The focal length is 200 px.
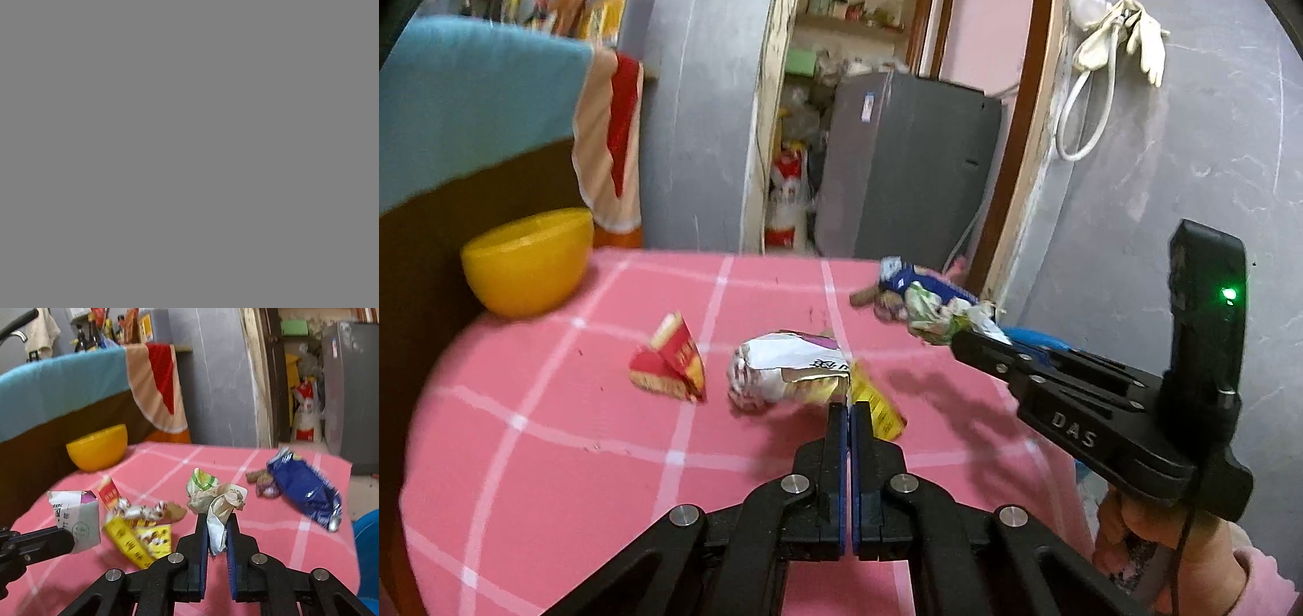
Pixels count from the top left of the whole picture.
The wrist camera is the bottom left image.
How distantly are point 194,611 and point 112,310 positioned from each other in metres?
1.131

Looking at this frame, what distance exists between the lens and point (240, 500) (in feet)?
0.372

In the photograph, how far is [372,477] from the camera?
0.789m

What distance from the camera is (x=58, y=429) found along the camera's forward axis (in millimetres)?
346

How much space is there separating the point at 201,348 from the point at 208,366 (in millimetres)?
75

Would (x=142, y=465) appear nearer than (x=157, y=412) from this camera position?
Yes

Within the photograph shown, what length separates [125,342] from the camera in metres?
0.607

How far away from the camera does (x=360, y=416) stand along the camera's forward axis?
713 millimetres

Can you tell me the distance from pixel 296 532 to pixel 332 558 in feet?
0.129

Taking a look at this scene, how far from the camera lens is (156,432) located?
1.912 feet

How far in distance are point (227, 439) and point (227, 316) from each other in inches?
18.34

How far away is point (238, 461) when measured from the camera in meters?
0.308

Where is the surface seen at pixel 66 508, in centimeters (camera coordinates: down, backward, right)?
(3.2, -12.2, -8.9)

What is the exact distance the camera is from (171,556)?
0.260ft

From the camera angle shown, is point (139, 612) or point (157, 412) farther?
point (157, 412)

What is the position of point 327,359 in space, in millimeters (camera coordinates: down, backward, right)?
(-647, -909, 822)

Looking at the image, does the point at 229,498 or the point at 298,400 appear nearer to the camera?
the point at 229,498

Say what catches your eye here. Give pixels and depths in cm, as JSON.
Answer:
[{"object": "torn white paper carton", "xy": [74, 523], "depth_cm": 12.3}, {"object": "blue snack bag", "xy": [304, 486], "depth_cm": 16.6}, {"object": "yellow packet", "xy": [134, 542], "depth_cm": 14.4}, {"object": "yellow bowl", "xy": [97, 451], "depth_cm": 34.2}, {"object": "crumpled silver wrapper", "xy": [140, 510], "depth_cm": 20.0}]
